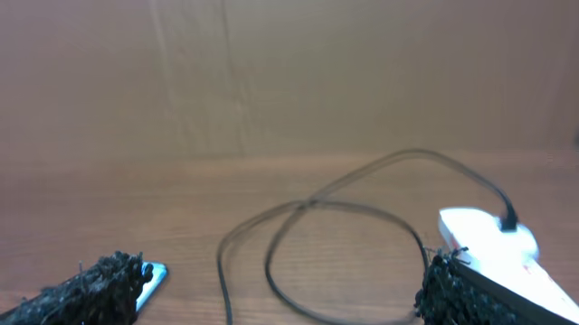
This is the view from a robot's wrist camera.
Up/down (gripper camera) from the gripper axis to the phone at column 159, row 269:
Down.
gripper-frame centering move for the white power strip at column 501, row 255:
19.9cm right, 12.1cm down.
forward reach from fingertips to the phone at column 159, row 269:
19.4cm.
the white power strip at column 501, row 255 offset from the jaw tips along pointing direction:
13.9cm.
